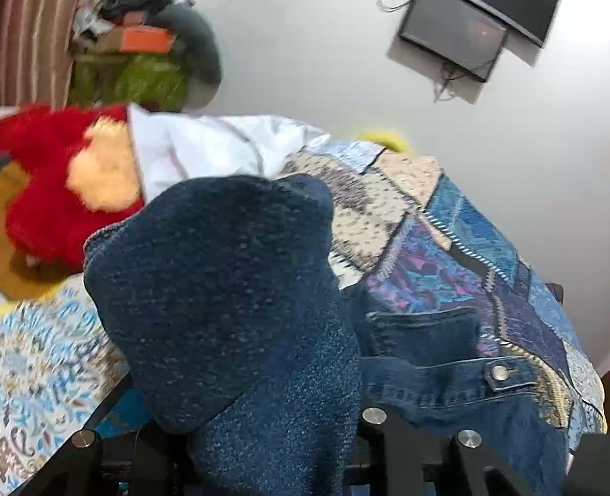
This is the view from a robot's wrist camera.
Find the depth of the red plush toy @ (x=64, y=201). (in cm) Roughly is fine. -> 28 cm
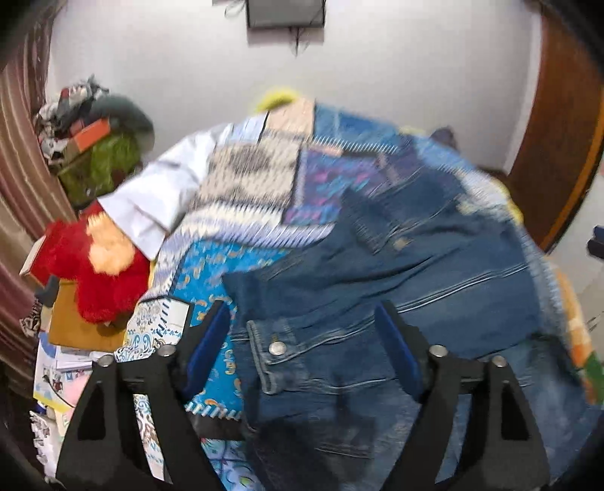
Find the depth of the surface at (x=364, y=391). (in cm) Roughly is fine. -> 22 cm
